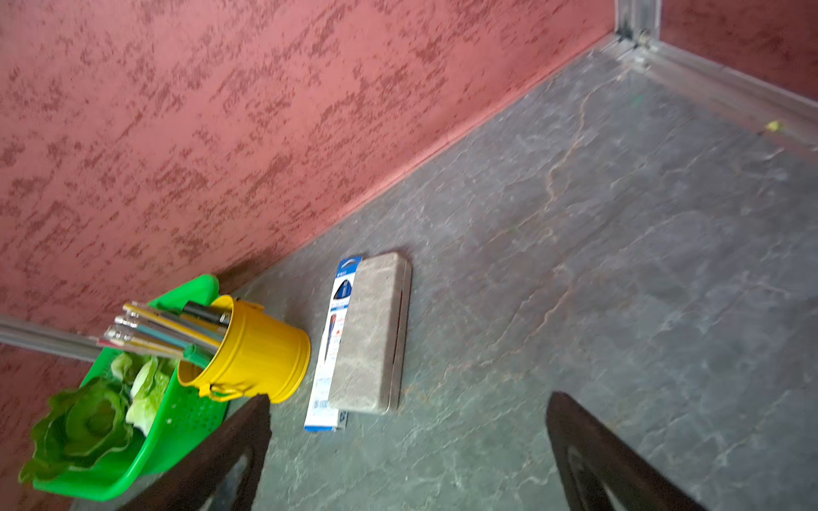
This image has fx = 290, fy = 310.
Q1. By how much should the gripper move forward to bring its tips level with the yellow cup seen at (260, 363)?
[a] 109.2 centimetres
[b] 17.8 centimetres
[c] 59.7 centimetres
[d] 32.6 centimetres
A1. [b]

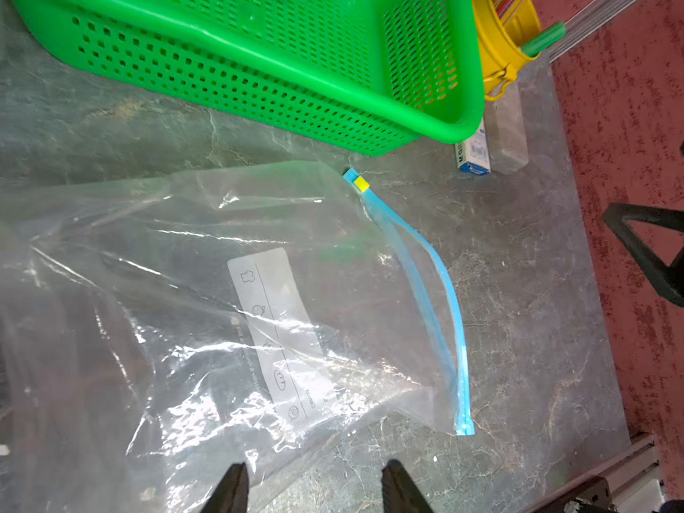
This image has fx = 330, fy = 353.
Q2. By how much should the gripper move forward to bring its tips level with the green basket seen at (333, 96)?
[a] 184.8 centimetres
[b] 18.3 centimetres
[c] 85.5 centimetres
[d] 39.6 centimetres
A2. [b]

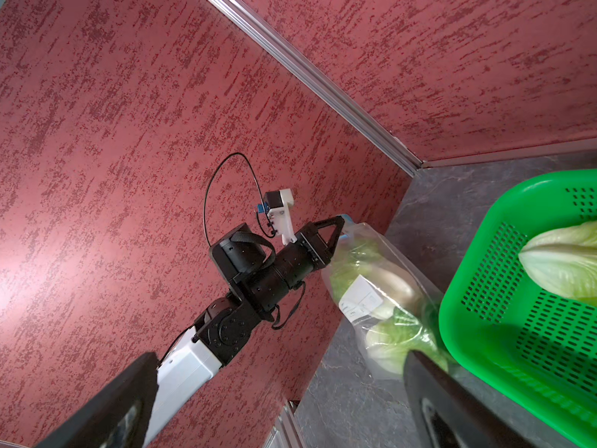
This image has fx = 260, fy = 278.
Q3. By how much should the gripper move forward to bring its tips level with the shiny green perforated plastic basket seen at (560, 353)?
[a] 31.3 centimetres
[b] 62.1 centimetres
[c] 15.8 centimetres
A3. [c]

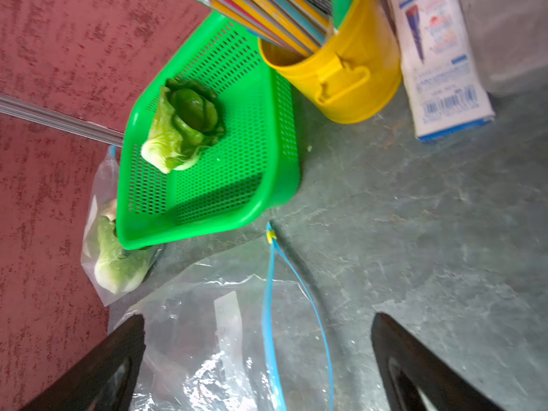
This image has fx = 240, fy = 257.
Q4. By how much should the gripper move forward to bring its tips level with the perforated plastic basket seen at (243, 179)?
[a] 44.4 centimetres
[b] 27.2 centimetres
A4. [b]

